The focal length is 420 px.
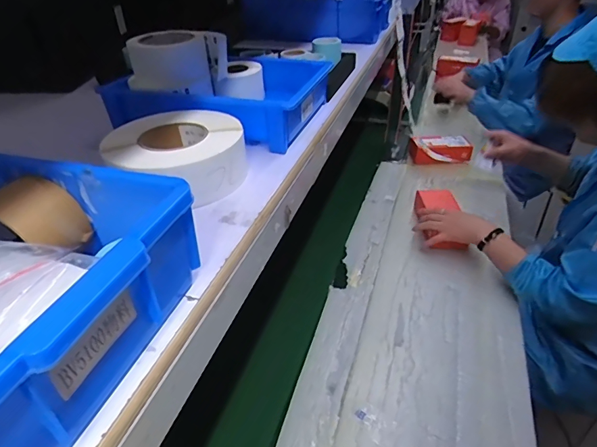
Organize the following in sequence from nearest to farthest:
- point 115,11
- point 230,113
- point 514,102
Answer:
1. point 230,113
2. point 115,11
3. point 514,102

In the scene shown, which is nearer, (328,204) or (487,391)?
(487,391)

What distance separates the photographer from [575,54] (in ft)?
2.653

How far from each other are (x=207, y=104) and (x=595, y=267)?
758 millimetres

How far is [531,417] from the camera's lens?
721 millimetres

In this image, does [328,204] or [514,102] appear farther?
[514,102]

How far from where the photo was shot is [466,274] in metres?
0.968

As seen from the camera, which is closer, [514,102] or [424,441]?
[424,441]

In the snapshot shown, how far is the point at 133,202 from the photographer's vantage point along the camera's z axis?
32.9 cm

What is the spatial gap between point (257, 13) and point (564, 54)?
0.731m

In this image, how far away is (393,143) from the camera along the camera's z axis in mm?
1598

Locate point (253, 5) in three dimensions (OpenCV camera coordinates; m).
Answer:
(-0.120, -0.577, 1.113)

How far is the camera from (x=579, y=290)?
0.813 m

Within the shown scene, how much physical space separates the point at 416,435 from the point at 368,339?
20.8 cm

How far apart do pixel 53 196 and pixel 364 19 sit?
2.892 feet

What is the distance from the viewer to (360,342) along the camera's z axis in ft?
2.758

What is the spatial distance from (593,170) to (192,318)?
1058 mm

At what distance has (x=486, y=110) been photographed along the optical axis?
1579 millimetres

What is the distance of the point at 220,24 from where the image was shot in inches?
49.02

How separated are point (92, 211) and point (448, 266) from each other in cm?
84.5

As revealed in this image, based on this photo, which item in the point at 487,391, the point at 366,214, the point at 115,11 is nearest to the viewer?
the point at 487,391

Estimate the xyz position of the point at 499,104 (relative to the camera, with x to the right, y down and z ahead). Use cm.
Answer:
(74.8, -44.2, 158.0)

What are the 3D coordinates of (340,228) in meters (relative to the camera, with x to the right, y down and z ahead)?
(0.112, 0.014, 1.128)
